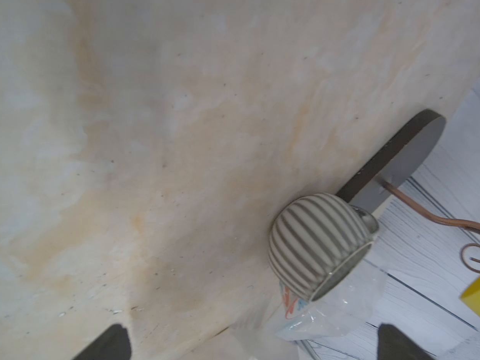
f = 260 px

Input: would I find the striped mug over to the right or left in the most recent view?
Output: right
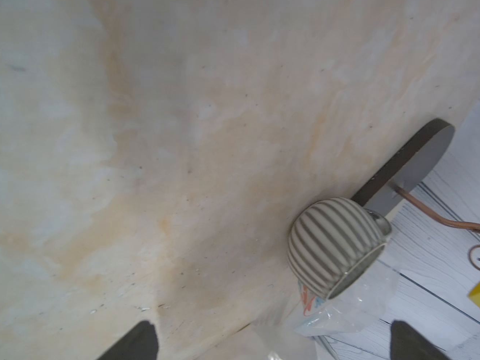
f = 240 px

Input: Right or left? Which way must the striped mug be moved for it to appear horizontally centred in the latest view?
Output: left
